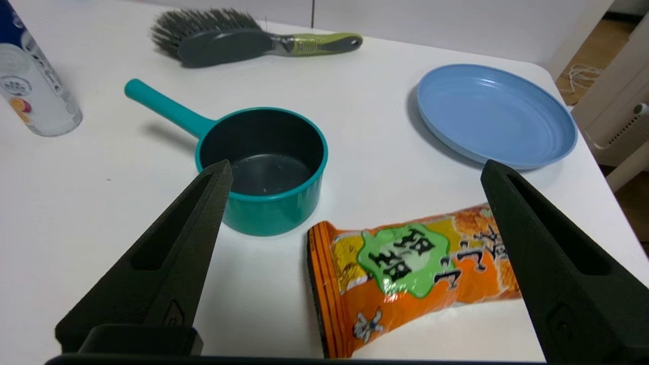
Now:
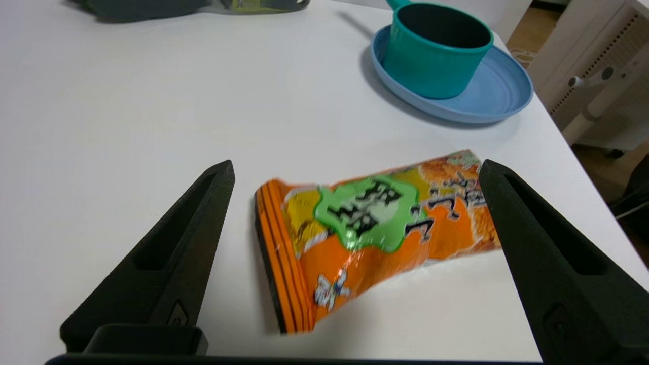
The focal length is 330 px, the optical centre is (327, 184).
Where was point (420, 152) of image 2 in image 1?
[459, 199]
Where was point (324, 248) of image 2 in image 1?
[364, 289]
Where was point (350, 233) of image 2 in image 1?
[386, 279]
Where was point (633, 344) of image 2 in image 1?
on the gripper
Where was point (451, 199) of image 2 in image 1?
[479, 253]
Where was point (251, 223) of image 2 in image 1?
[304, 257]
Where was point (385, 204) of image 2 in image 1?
[418, 253]
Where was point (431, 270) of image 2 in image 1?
[459, 311]
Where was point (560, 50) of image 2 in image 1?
[627, 73]
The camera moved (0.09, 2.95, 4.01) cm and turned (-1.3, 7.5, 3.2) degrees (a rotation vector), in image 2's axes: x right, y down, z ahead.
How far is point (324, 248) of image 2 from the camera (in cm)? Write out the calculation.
Match in image 1: (364, 289)
Lens distortion: small
Corrected for the turn = (364, 289) rotated by (1.3, -7.5, -3.2) degrees = (326, 279)
Parallax in y = 279 − 248 = 31 px
Pixels from centre = 279 − 184 = 95 px
Depth = (focal length × move down − pixels from centre × move ahead) ÷ parallax = (330 × 2.95 − 95 × 4.01) ÷ 31 = (973.5 − 380.95) ÷ 31 = 592.55 ÷ 31 = 19.1 cm
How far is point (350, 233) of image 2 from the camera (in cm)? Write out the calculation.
Match in image 1: (386, 279)
Lens distortion: small
Corrected for the turn = (386, 279) rotated by (1.3, -7.5, -3.2) degrees = (347, 267)
Parallax in y = 267 − 233 = 34 px
Pixels from centre = 267 − 184 = 83 px
Depth = (focal length × move down − pixels from centre × move ahead) ÷ parallax = (330 × 2.95 − 83 × 4.01) ÷ 34 = (973.5 − 332.83) ÷ 34 = 640.67 ÷ 34 = 18.8 cm
